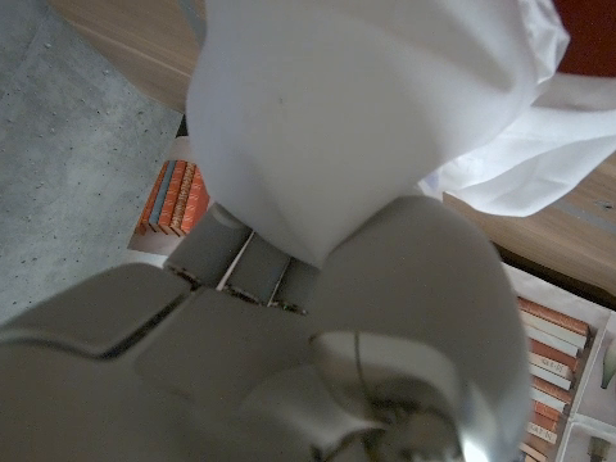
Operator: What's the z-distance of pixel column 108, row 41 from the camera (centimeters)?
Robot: 40.4 cm
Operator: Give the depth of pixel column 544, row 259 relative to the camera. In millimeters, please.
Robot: 432 mm
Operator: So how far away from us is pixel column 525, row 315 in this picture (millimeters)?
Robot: 455 mm
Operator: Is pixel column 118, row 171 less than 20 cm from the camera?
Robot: no
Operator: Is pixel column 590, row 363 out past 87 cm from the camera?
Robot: no
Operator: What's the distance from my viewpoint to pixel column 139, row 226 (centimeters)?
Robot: 46.8 cm
